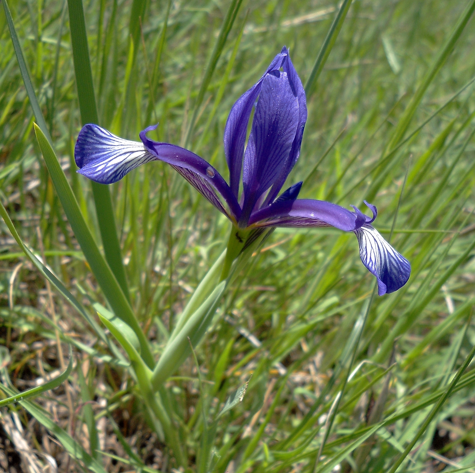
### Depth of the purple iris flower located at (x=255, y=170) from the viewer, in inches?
5.1 inches

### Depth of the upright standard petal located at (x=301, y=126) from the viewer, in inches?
5.1 inches

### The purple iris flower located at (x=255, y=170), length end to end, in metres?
0.071 metres

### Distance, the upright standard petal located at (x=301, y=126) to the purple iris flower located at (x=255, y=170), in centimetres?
1.3 centimetres

